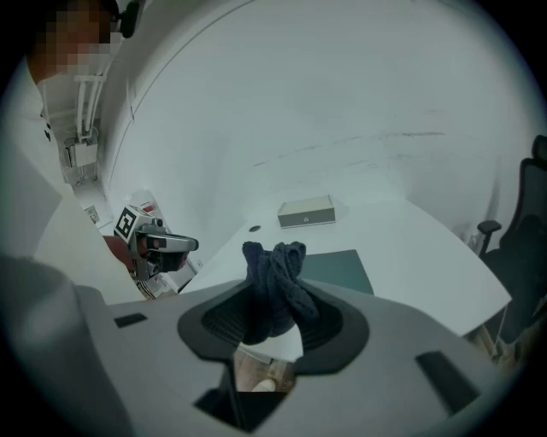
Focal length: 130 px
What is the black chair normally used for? It is normally used for sitting on, such as at a desk.
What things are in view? Dark cloth, grippers, white table, box, dark flat mat, black chair, person
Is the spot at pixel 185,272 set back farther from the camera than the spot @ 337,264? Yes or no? yes
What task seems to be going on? Someone seems to be using hand-held grippers to handle a dark piece of cloth over a white table.
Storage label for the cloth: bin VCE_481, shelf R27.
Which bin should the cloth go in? Bin VCE_481
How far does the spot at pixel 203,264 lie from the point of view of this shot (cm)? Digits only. 112.1
